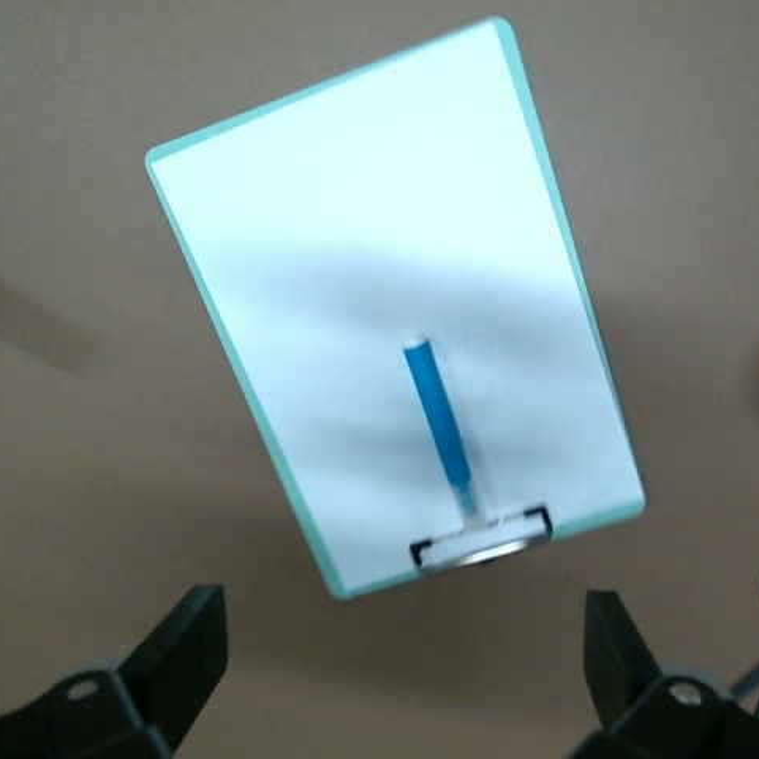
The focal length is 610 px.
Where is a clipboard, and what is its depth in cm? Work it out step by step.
Pixel: (375, 209)
Endpoints: (242, 388), (578, 261)
Apparent span = √((578 − 242)² + (388 − 261)²) = 359 px
True span ≈ 22.2 cm
Depth = focal length × true span ÷ apparent span = 610 × 22.2 ÷ 359 = 37.7 cm
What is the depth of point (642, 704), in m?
0.10
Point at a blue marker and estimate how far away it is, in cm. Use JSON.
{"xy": [421, 359], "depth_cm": 36.7}
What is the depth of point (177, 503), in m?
0.41
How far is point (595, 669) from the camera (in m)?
0.14
